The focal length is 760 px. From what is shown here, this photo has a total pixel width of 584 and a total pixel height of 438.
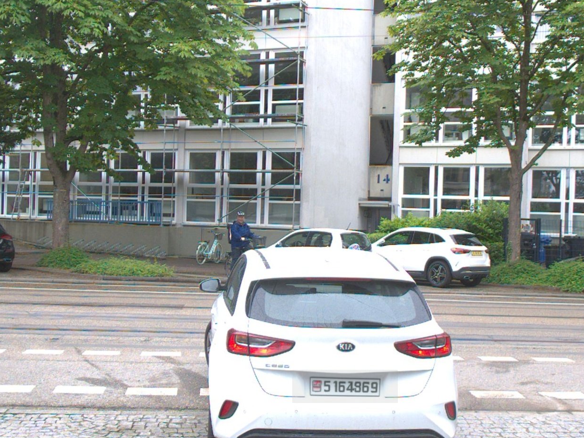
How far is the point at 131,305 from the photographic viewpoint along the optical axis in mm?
13866

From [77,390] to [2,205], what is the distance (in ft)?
97.2

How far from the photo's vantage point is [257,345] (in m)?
4.97

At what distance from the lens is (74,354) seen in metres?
9.03

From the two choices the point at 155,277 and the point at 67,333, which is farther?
the point at 155,277

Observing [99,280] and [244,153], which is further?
[244,153]

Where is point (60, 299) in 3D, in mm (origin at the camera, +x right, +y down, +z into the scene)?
(-4371, 1454, 14351)

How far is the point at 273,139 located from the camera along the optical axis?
29.8 metres

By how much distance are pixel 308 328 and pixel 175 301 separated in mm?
9917

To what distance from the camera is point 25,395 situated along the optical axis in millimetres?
7305

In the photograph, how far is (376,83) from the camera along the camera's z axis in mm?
39647

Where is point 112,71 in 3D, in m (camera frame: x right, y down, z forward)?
(-5.15, -4.03, 21.88)

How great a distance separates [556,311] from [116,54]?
16.7 m

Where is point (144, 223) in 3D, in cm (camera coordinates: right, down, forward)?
(-617, 18, 3191)

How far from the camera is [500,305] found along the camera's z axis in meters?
16.2

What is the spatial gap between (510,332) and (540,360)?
2.22m

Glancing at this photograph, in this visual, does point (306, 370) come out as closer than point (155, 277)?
Yes

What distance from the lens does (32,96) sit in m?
26.0

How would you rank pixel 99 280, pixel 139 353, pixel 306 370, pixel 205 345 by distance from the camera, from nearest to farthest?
pixel 306 370 < pixel 139 353 < pixel 205 345 < pixel 99 280

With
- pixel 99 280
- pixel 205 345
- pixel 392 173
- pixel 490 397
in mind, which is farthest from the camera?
pixel 392 173

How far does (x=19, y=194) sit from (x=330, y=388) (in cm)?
3068

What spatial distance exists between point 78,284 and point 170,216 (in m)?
12.7

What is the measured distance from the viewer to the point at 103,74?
71.8ft
